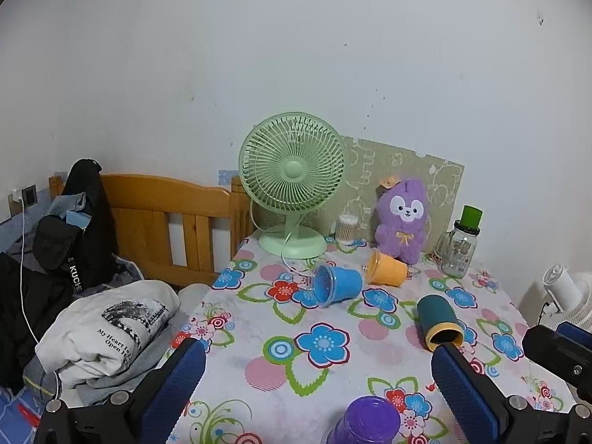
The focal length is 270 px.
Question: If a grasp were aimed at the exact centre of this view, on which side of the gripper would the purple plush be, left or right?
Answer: Right.

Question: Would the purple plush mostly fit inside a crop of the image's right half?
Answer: Yes.

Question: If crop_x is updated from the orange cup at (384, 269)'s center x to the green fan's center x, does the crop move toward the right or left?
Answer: Left.

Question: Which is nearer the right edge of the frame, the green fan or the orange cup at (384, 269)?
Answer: The orange cup.

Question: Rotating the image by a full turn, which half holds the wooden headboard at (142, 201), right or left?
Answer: Left.

